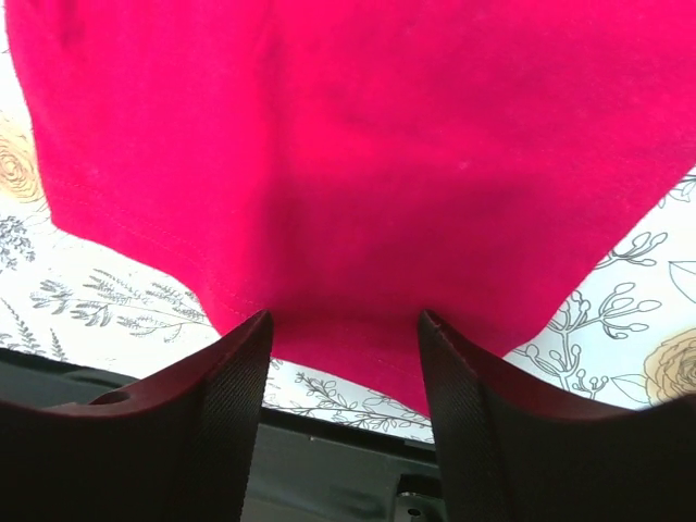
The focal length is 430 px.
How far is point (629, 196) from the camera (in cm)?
11.3
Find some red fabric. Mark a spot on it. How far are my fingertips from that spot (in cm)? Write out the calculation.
Where the fingertips would meet: pixel (344, 320), depth ≈ 14.9 cm
Red fabric: pixel (349, 165), depth ≈ 12.8 cm
Ahead = object depth − fingertip depth = 12.8 − 14.9 = -2.1 cm
Right of the fingertips ≈ 0.2 cm
Down from the fingertips ≈ -4.9 cm
Distance = √(ahead² + right² + down²) = √((-2.1)² + 0.2² + (-4.9)²) = 5.3 cm
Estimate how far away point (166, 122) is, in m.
0.135
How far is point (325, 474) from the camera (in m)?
0.214
